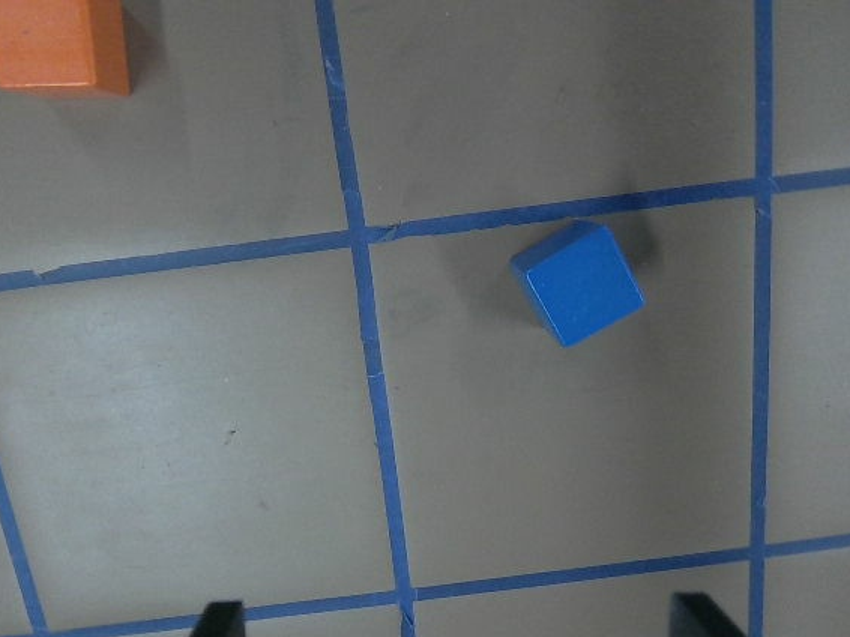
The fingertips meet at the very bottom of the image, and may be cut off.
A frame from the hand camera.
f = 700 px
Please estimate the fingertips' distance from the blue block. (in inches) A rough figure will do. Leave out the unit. 9
